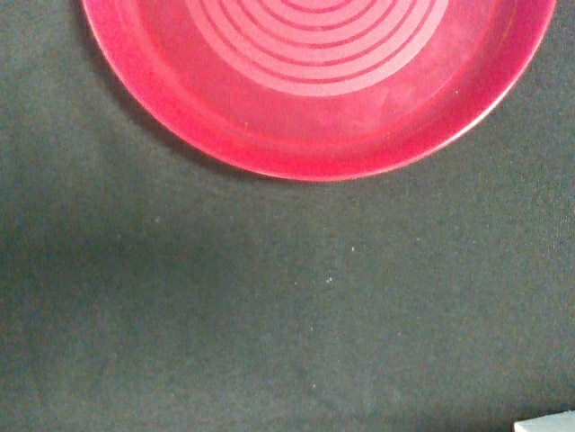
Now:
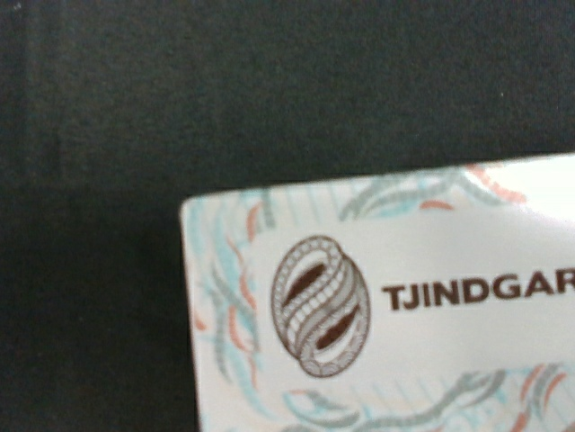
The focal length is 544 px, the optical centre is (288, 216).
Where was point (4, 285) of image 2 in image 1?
out of view
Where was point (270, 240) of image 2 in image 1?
out of view
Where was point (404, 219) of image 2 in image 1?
out of view
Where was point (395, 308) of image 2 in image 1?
out of view
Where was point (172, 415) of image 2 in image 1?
out of view
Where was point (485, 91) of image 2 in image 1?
out of view
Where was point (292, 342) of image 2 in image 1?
out of view
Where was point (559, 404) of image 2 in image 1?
out of view
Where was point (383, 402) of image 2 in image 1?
out of view
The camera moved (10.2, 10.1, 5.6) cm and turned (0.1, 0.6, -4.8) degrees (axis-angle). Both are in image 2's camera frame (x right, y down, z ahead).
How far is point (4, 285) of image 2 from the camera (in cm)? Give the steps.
Match in image 1: out of view, so can't triangulate
Depth ≈ 17.5 cm
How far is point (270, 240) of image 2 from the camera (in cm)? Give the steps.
Match in image 1: out of view, so can't triangulate
Depth ≈ 7.8 cm
